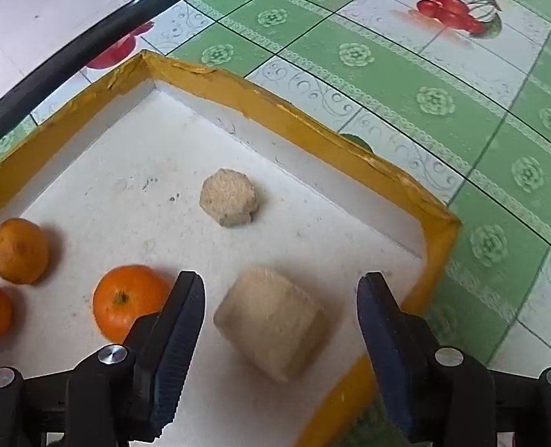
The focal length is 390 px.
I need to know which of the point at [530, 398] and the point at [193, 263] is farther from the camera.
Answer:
That's the point at [193, 263].
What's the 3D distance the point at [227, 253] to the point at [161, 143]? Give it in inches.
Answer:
That's roughly 2.9 inches.
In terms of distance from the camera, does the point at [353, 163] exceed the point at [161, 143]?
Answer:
nope
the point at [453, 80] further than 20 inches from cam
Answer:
nope
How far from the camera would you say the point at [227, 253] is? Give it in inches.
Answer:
The camera is 6.8 inches from the point at [227, 253].
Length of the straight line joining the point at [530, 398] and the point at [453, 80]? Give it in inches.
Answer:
Best guess: 7.7 inches.
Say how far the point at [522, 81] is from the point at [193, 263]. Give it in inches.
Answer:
About 9.0 inches apart.
